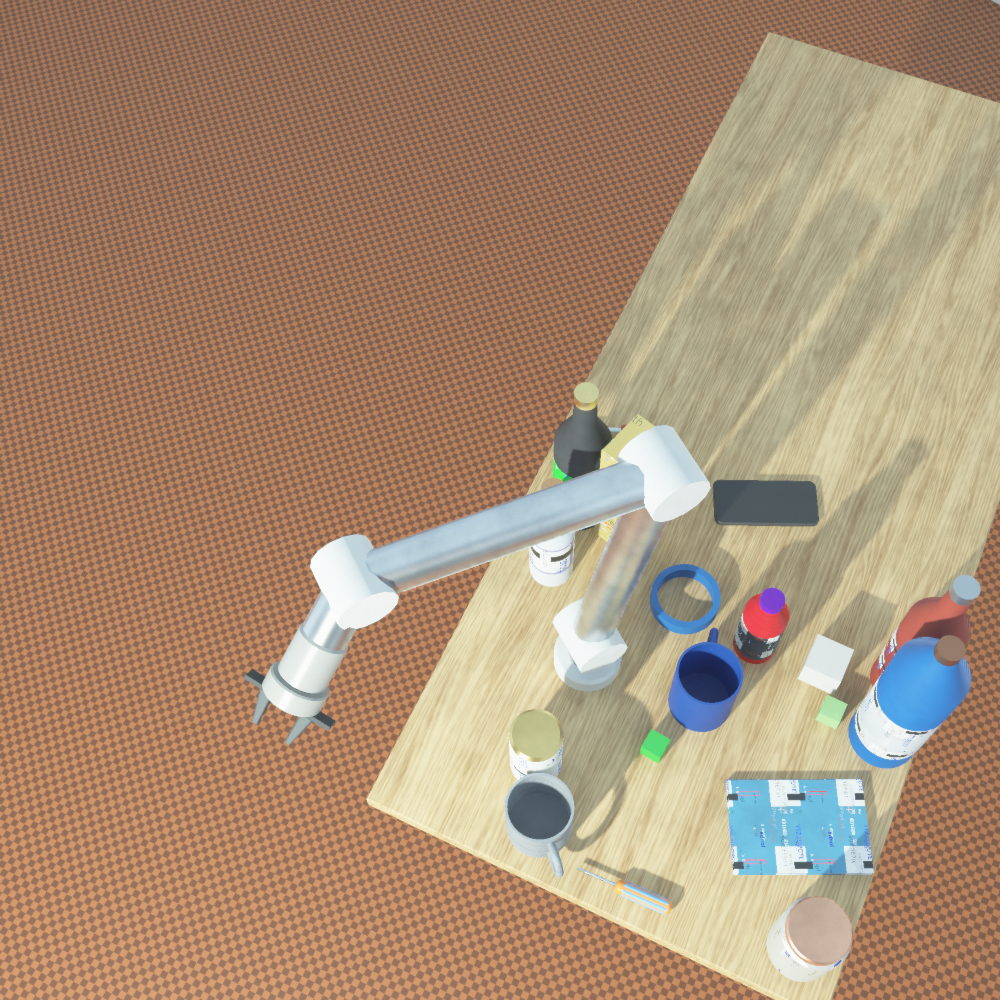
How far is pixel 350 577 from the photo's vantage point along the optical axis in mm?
1317

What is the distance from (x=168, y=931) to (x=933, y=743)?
1.54 metres

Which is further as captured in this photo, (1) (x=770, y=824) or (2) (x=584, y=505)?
(1) (x=770, y=824)

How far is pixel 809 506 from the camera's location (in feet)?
5.97

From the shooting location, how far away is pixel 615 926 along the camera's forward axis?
2.45 meters

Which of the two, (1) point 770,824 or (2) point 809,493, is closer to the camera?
(1) point 770,824

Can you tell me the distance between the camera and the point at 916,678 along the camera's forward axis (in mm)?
1436

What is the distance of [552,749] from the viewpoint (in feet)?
5.08

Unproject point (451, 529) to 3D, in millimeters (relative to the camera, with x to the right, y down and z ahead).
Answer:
(-50, 30, 1328)

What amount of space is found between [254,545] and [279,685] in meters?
1.51

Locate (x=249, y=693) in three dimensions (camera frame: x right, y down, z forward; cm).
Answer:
(-51.9, 40.1, 267.9)

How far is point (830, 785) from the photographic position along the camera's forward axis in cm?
163.3

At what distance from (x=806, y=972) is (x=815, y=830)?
193 millimetres

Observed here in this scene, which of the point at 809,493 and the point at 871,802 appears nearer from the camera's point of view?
the point at 871,802

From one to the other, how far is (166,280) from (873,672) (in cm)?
212.4

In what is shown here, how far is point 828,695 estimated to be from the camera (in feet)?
5.48

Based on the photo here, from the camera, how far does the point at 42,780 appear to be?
260.3cm
